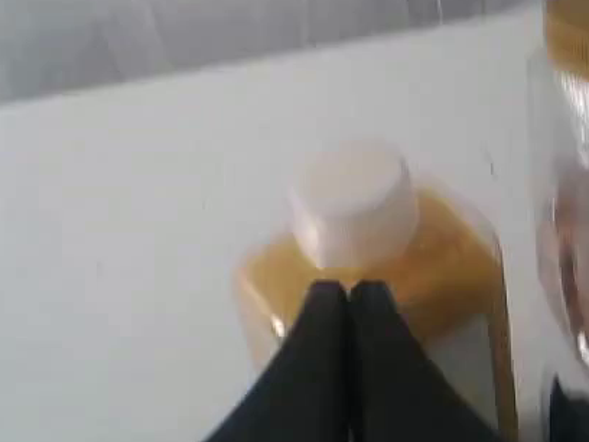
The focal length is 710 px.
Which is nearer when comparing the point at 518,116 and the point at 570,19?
the point at 570,19

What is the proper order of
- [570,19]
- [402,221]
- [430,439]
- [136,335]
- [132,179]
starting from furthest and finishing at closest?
[132,179]
[136,335]
[570,19]
[402,221]
[430,439]

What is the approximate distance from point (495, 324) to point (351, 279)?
5.4 centimetres

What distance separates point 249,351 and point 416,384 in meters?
0.310

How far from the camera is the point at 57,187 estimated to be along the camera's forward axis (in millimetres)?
602

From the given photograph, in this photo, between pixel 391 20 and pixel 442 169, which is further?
pixel 391 20

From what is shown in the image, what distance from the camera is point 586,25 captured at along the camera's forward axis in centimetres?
24.6

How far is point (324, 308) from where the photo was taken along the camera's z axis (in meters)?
0.105

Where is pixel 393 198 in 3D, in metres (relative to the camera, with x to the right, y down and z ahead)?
(0.029, -0.006, 0.204)

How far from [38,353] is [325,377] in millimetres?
370

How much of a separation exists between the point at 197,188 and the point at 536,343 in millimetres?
292

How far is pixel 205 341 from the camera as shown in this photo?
0.403m

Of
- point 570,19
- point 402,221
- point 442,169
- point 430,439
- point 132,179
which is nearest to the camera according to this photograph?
point 430,439

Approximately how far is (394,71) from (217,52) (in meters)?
0.256

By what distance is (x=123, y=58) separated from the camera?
855 mm

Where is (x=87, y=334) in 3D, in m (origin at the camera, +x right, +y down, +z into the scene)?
(-0.118, 0.064, 0.429)

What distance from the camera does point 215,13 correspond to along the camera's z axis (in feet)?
2.662

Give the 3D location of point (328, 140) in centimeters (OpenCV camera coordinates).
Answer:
(2.8, -6.6, 58.0)

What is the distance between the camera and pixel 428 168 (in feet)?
1.681

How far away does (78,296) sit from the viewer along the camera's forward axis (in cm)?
46.3

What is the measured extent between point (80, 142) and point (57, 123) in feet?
0.229

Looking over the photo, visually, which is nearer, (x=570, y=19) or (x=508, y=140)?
(x=570, y=19)

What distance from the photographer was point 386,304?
107 mm
